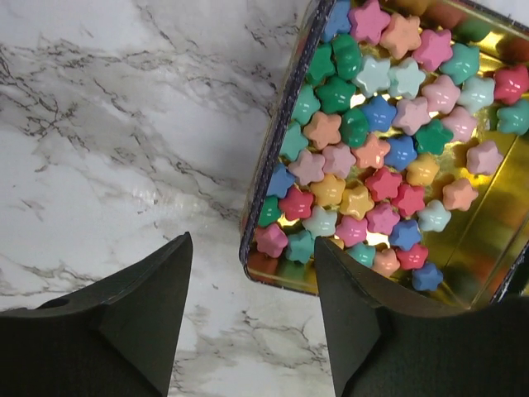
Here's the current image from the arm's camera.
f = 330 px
[request] After a 100 millimetres push forward along its pointing axis, is the end effector still shy of the candies near (380, 124)? (yes/no)
[reply] no
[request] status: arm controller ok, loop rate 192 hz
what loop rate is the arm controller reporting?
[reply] it's reporting a loop rate of 192 hz.
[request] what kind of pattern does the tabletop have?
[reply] it has a marble look, white with grey veins running through it.
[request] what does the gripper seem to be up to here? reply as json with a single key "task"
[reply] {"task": "picking up or placing small star-shaped pieces in an open box"}
[request] The candies near (380, 124), left or right of the fingertips, and how much? Answer in millimeters.
[reply] The lateral offset of the candies near (380, 124) from the gripper fingertips is 78 millimetres to the right.
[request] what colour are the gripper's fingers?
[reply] the gripper's fingers are black.
